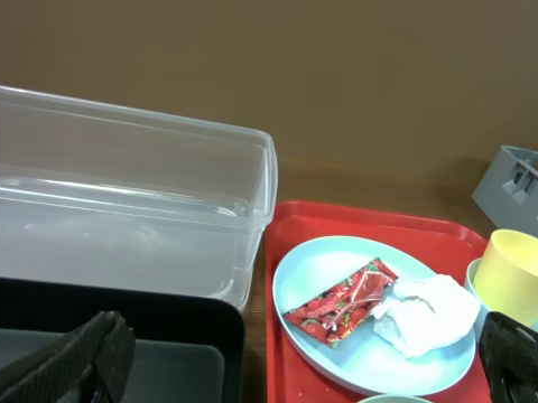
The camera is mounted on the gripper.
Operator: tool tip to the white tissue at column 424, row 318, distance please
In cm, please. Round it.
Robot: It measures 24 cm.
Operator: To aim at the plate at column 364, row 364, where should the TCP go, across and up or down, in cm? Round it.
Robot: Needs 5 cm to the right and 17 cm down to point at the plate at column 364, row 364.
Operator: How much more forward travel do the fingers need to be level with the plate at column 364, row 364, in cm? Round it.
Robot: Around 13 cm forward.
